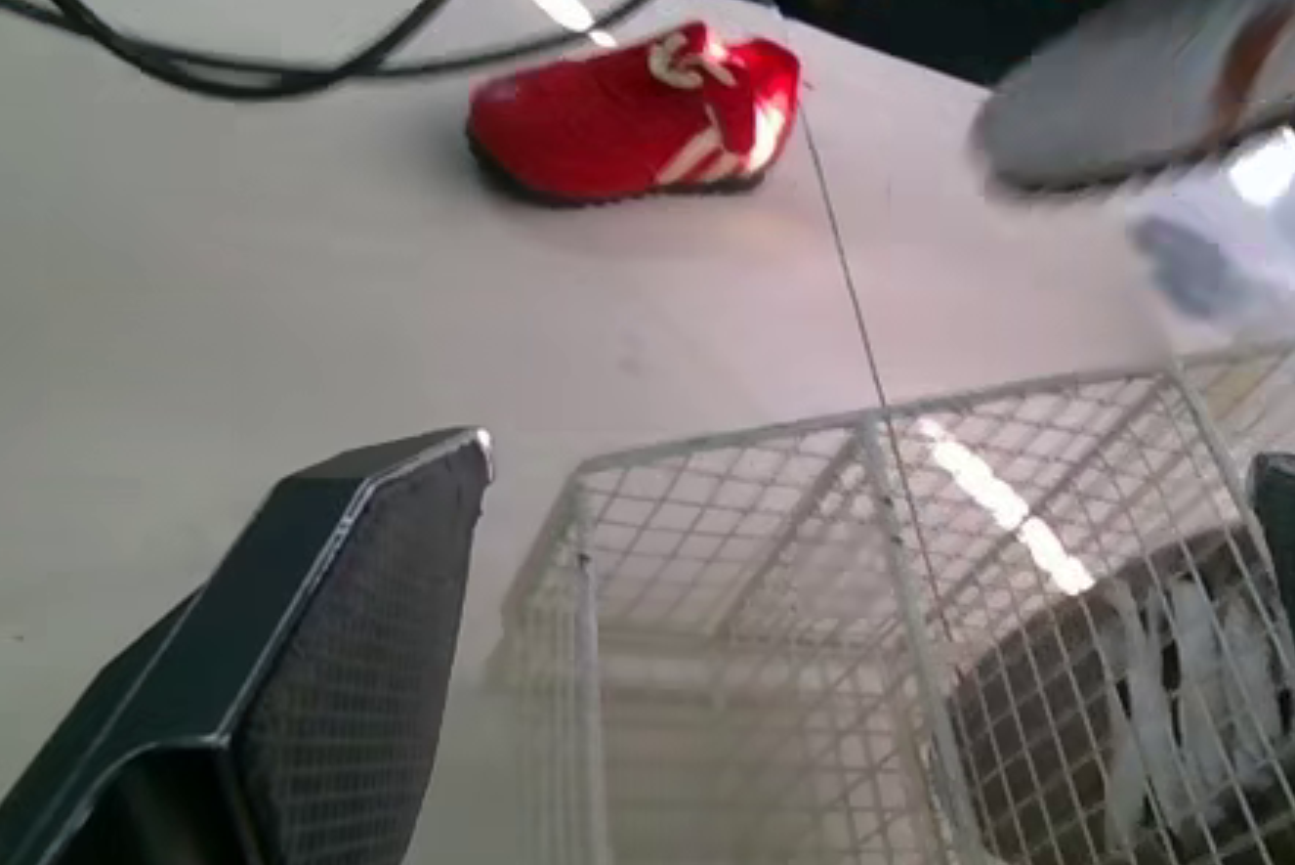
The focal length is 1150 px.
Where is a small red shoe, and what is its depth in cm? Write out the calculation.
Location: (684, 109)
Edges: (629, 47), (642, 193)
Size in the image = sqrt((642 - 629)^2 + (193 - 47)^2) = 147 px
True size ≈ 6.7 cm
Distance from the camera = focal length * true size / size in the image = 1150 * 6.7 / 147 = 52.4 cm
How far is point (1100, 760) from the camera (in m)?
0.296
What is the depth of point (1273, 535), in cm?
9.7
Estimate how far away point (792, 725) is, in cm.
38.5
